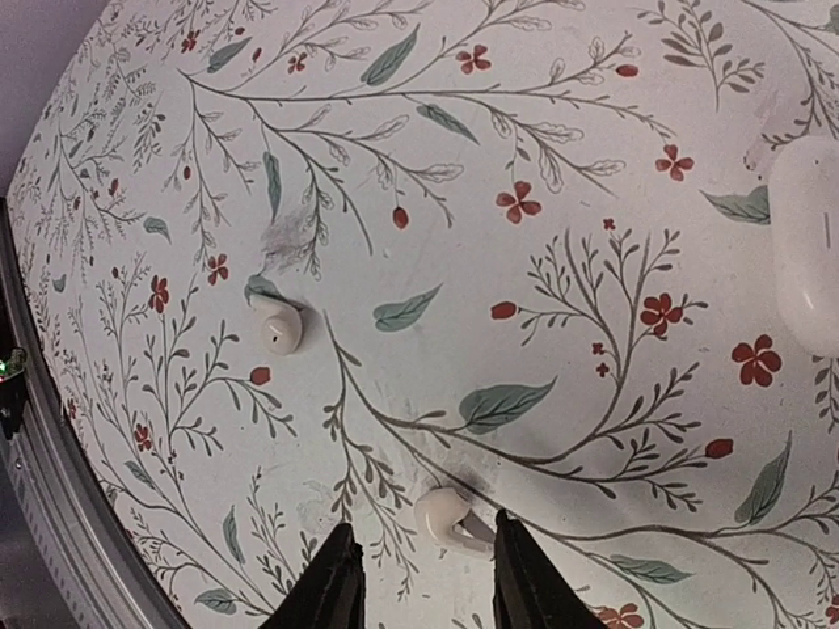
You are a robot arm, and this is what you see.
1. Please find the distance between the earbud at (x=441, y=510) and the gripper's fingertips. Measure in metres.
0.040 metres
